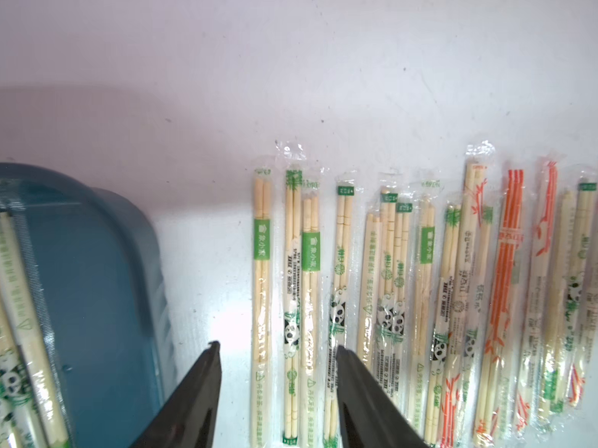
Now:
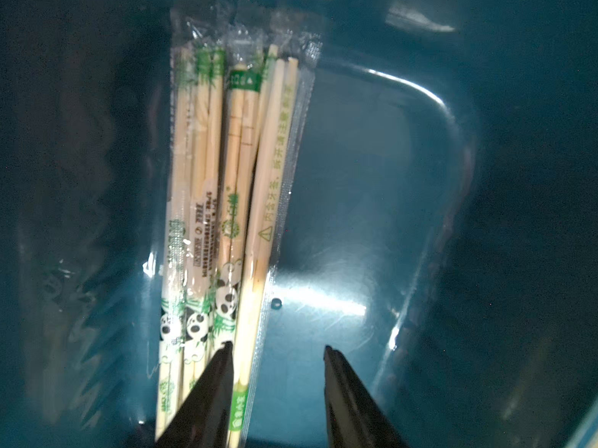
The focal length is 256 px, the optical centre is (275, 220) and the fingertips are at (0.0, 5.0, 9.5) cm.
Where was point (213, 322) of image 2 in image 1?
[9, 402]
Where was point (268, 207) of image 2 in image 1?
[18, 307]
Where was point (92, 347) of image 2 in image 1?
out of view
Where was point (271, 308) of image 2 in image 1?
[65, 373]
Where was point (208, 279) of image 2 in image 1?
out of view
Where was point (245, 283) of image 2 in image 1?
[28, 362]
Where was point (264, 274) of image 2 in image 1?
[42, 351]
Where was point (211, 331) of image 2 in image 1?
[12, 409]
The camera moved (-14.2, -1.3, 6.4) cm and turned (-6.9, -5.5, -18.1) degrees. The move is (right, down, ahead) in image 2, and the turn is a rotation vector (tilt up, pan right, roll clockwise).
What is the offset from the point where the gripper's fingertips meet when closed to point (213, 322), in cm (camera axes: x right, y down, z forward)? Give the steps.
Match in image 1: (9, 402)
Lens distortion: small
With the camera's turn undone = (9, 402) rotated by (6.9, 5.5, 18.1) degrees = (36, 273)
Parallax in x = 36 - 213 = -177 px
Pixels from centre = 36 - 275 = -239 px
Depth = (focal length * move right - pixels from centre * move ahead) / parallax = (256 * (-14.2) - (-239) * 6.4) / (-177) = (-3635.2 - (-1529.6)) / (-177) = -2105.6 / (-177) = 11.9 cm
Right of the camera: about -2.8 cm
Down from the camera: about 4.4 cm
Offset = (right, down, depth) - fingertips = (-2.8, 4.4, 11.9) - (0.0, 5.0, 9.5) = (-2.8, -0.6, 2.4) cm
Between the fingers? no
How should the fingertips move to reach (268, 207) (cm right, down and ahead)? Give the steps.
Match in image 1: (18, 307)
Lens distortion: small
With the camera's turn undone = (18, 307) rotated by (6.9, 5.5, 18.1) degrees = (58, 197)
Parallax in x = 58 - 268 = -210 px
Pixels from centre = 58 - 275 = -217 px
Depth = (focal length * move right - pixels from centre * move ahead) / parallax = (256 * (-14.2) - (-217) * 6.4) / (-210) = (-3635.2 - (-1388.8)) / (-210) = -2246.4 / (-210) = 10.7 cm
Right of the camera = (x - centre x) * depth / focal length = (268 - 275) * 10.7 / 256 = -0.3 cm
Down from the camera = (y - centre y) * depth / focal length = (207 - 220) * 10.7 / 256 = -0.5 cm
Offset = (right, down, depth) - fingertips = (-0.3, -0.5, 10.7) - (0.0, 5.0, 9.5) = (-0.3, -5.5, 1.2) cm
Between the fingers? no
